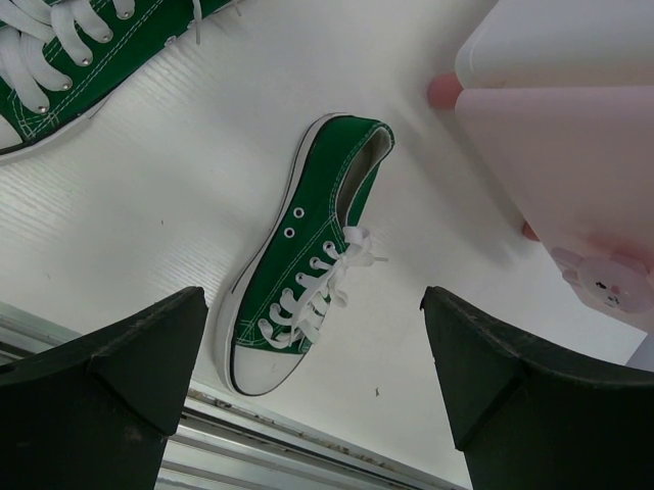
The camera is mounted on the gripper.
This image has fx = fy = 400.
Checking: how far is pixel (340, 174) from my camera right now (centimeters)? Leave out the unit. 29.1
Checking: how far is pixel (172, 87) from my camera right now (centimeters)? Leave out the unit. 28.0
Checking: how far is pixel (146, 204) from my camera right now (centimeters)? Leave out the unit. 29.7
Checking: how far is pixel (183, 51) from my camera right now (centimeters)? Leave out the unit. 27.6
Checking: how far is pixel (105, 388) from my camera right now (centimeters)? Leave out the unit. 8.5
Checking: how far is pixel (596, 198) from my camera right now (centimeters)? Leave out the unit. 25.9
